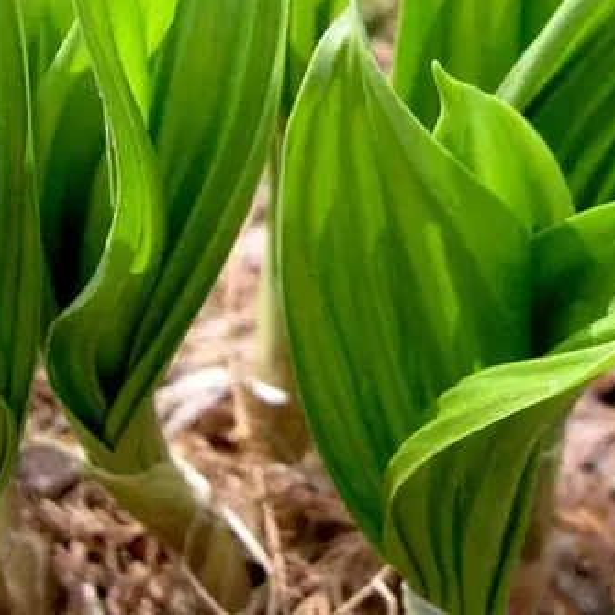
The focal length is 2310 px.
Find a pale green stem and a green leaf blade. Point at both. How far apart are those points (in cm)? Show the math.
Pale green stem: at (272, 346), depth ≈ 44.6 cm
Green leaf blade: at (213, 13), depth ≈ 36.1 cm
Gap in the image plane ≈ 6.4 cm
Depth gap = 44.6 − 36.1 = 8.5 cm
Straight-line distance = √(gap in the image plane² + depth gap²) = √(6.4² + 8.5²) = 10.6 cm
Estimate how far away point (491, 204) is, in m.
0.352
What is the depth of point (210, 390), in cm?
50.5
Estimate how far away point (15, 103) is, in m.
0.349
